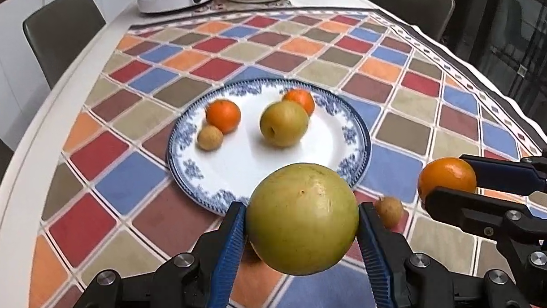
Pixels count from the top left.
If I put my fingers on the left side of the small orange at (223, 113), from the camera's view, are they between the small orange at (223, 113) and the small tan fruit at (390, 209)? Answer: no
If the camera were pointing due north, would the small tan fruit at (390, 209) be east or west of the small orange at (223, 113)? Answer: east
